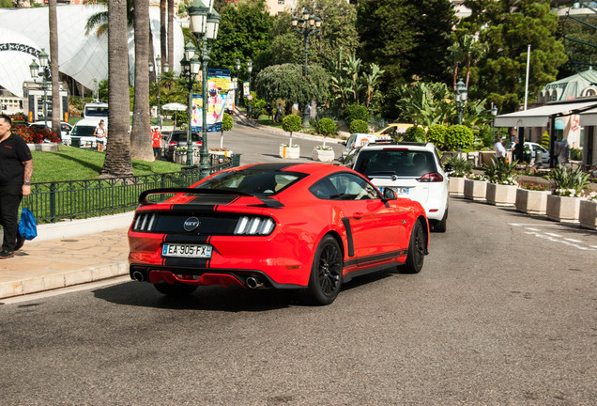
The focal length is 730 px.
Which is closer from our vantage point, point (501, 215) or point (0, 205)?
point (0, 205)

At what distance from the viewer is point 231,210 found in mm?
7176

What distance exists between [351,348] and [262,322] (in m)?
1.24

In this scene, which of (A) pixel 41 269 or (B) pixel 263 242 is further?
(A) pixel 41 269

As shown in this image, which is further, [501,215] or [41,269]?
[501,215]

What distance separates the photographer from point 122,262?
10.7 m

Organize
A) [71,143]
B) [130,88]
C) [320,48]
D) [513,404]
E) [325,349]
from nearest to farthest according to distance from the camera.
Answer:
[513,404] → [325,349] → [71,143] → [130,88] → [320,48]

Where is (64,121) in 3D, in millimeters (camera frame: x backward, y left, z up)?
(-56281, 18036, 6253)

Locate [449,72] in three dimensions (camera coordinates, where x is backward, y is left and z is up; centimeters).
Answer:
(-7650, -1577, 1361)

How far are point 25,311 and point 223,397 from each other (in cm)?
378

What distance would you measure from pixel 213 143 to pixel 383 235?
47.8 metres

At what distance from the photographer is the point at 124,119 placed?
813 inches

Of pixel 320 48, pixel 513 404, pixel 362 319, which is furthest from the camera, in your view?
pixel 320 48

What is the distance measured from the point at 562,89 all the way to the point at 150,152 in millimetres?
48888

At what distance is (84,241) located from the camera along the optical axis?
13289mm

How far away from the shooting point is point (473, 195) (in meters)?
25.0

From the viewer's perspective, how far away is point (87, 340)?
249 inches

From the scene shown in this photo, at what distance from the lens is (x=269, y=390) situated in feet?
16.2

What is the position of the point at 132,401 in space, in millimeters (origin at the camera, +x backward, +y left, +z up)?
(-4711, 1068, -1280)

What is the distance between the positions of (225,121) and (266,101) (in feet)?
99.9

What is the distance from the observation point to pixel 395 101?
7244cm

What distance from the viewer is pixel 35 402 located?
15.4ft

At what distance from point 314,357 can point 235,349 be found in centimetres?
70
